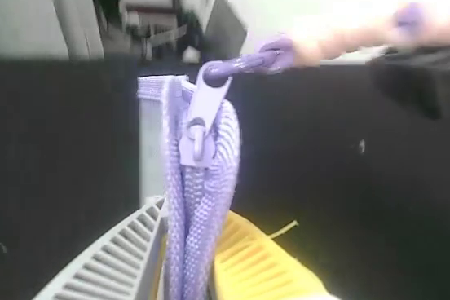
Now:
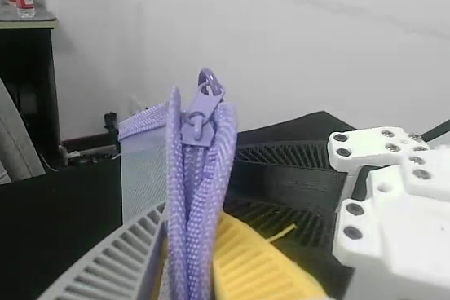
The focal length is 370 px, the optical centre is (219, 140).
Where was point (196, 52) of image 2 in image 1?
out of view
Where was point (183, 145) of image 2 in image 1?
moved
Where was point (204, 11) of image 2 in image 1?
out of view
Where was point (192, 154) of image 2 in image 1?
moved
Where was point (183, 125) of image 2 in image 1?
moved
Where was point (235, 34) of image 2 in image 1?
out of view
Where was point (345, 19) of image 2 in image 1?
out of view
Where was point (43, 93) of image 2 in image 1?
out of view
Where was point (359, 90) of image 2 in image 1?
out of view
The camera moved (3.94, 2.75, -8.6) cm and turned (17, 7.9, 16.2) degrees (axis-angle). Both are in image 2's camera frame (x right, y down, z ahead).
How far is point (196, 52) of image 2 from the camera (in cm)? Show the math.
Match in image 1: out of view, so can't triangulate
Estimated depth ≈ 114.6 cm
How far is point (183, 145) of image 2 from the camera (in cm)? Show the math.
Match in image 1: it moved, so can't triangulate
Estimated depth ≈ 11.8 cm
